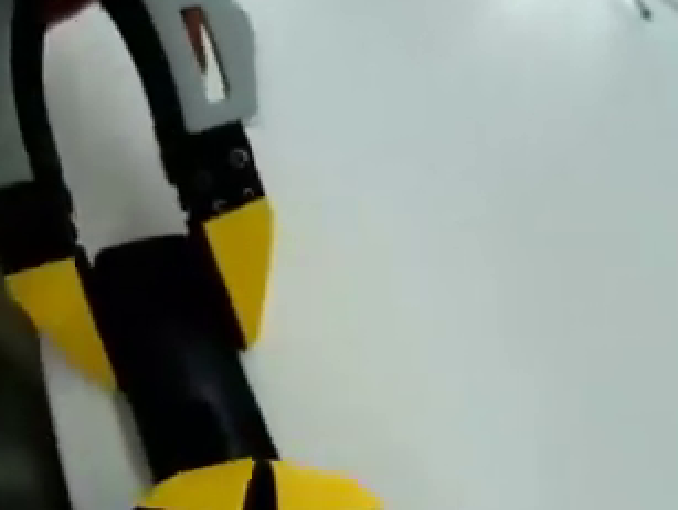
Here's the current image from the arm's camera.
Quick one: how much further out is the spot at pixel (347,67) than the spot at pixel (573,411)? 5.4 cm
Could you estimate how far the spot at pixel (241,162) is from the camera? 12.2 cm
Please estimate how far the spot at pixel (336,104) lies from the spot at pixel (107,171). 10.8 cm
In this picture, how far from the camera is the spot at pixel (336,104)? 21.1 cm
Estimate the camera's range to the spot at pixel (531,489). 15.3 cm
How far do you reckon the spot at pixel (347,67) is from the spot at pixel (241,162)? 13.0 cm
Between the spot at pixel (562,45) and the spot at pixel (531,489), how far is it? 30.6 cm
